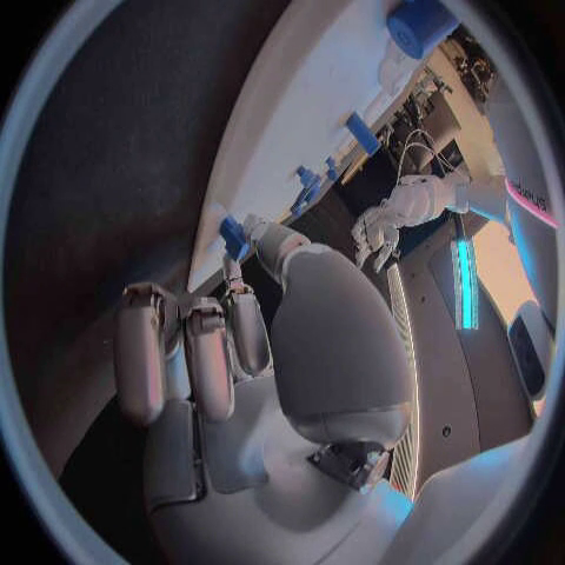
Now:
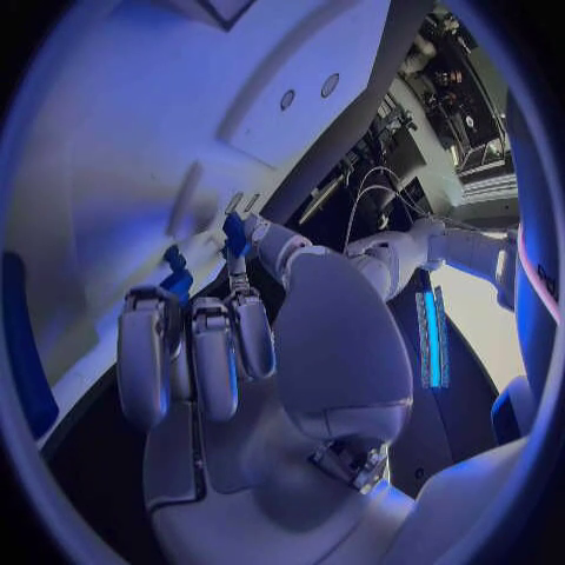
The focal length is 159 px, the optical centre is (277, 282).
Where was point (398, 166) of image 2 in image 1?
[435, 129]
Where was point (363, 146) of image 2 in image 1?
[401, 109]
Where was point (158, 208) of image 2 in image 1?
[345, 131]
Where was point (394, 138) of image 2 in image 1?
[430, 101]
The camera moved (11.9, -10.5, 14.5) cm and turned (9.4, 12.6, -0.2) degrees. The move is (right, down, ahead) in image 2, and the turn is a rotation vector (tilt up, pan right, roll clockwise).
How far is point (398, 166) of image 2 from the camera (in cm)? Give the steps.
Match in image 1: (435, 129)
Lens distortion: too large to triangulate
Estimated depth ≈ 91.5 cm
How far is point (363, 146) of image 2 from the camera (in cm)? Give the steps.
Match in image 1: (401, 109)
Lens distortion: too large to triangulate
Estimated depth ≈ 51.5 cm
